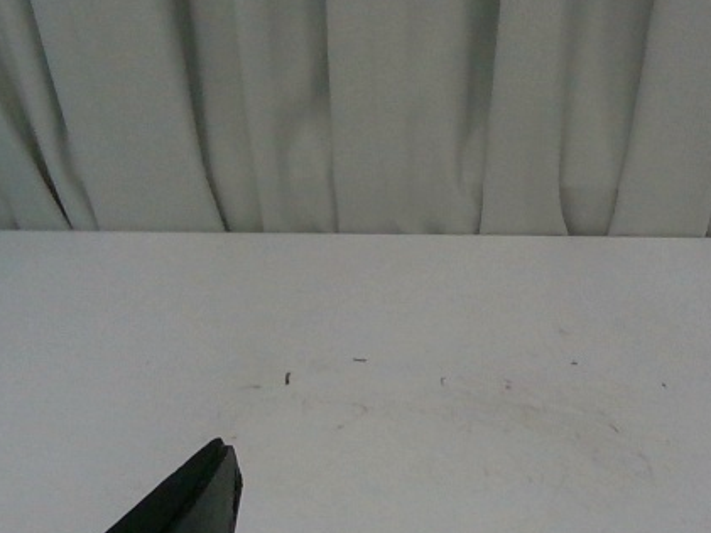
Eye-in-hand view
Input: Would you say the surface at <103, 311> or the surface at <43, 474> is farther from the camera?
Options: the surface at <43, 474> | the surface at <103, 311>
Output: the surface at <103, 311>
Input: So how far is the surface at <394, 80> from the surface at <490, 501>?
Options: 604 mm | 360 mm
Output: 360 mm
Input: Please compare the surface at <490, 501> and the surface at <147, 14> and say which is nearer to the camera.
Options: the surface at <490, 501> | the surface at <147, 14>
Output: the surface at <490, 501>
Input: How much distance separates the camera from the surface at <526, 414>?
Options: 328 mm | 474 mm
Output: 474 mm
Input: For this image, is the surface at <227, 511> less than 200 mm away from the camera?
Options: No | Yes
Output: Yes
